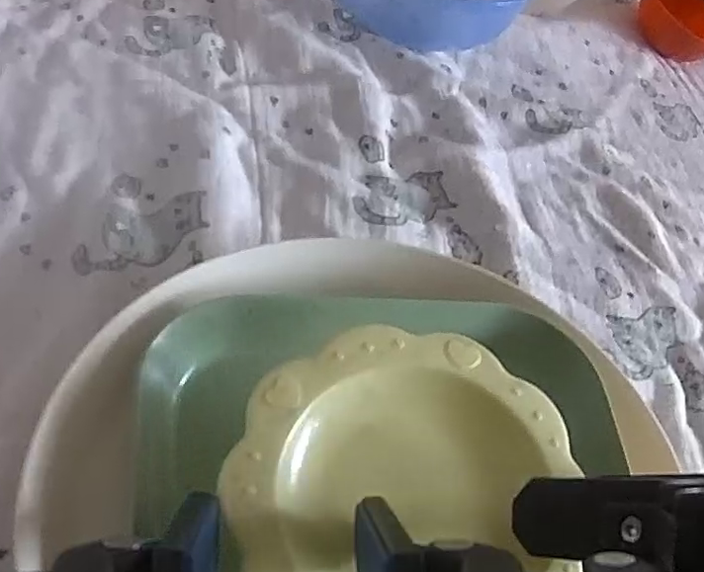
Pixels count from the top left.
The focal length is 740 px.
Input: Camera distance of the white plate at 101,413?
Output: Approximately 18.5 cm
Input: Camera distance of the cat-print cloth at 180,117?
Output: Approximately 28.8 cm
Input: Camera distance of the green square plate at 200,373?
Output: Approximately 20.8 cm
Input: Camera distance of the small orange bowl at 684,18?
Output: Approximately 45.2 cm
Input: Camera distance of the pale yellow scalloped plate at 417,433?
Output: Approximately 18.2 cm
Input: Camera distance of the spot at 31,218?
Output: Approximately 24.2 cm
